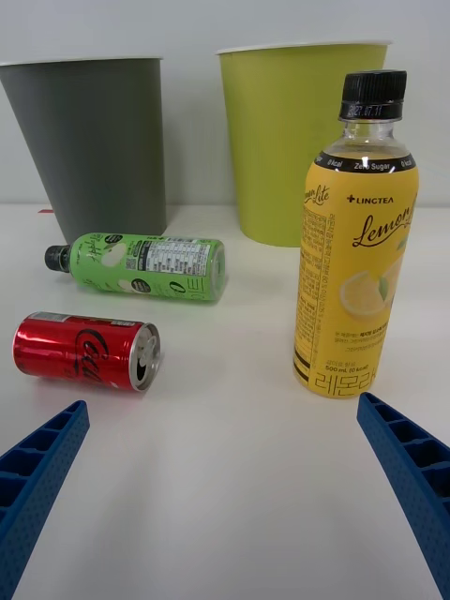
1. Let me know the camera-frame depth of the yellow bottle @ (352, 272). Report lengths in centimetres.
Somewhere near 21.4 centimetres.
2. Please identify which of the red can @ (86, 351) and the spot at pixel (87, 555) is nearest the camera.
The spot at pixel (87, 555) sits closer.
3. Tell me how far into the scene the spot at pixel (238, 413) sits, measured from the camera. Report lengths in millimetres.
It's 268 millimetres away.
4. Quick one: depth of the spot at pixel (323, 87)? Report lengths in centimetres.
The spot at pixel (323, 87) sits about 38.5 centimetres away.
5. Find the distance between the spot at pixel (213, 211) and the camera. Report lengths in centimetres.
64.3 centimetres or so.
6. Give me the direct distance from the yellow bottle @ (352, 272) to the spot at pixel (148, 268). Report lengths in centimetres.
Best guess: 21.9 centimetres.
